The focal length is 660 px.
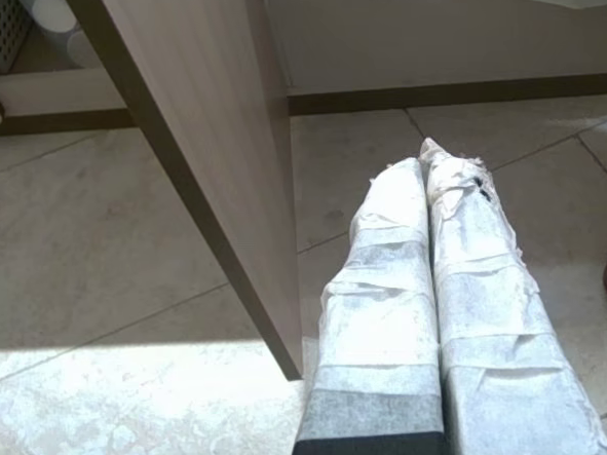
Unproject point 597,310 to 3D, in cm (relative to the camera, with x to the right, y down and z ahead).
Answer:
(34.7, 9.8, 74.8)

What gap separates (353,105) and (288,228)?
0.28 metres

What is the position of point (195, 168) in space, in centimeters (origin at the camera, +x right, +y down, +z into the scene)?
(-6.6, -3.7, 42.1)

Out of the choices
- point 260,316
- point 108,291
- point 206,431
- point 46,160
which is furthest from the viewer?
point 46,160

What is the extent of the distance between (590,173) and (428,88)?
25.3 cm

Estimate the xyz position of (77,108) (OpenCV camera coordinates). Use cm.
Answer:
(-33.3, -17.8, 101.5)

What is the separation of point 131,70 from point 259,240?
10.73 inches

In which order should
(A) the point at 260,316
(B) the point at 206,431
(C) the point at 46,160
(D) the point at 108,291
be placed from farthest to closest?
(C) the point at 46,160 → (D) the point at 108,291 → (B) the point at 206,431 → (A) the point at 260,316

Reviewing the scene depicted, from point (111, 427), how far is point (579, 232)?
61.0cm

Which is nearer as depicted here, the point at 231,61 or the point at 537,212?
the point at 231,61

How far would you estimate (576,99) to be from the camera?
3.026ft

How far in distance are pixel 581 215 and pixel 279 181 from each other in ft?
1.27

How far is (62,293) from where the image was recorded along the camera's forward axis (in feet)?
2.95

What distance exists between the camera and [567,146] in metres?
0.88

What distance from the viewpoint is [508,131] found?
0.91 metres

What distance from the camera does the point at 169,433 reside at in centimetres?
76.6

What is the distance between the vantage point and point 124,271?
2.946 feet

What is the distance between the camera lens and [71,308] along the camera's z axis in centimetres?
88.1

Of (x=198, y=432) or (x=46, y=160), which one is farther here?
(x=46, y=160)

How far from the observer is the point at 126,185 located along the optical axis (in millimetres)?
980

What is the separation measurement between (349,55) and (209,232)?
49.2 cm

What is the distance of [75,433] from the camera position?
31.05 inches

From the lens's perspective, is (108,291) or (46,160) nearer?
(108,291)
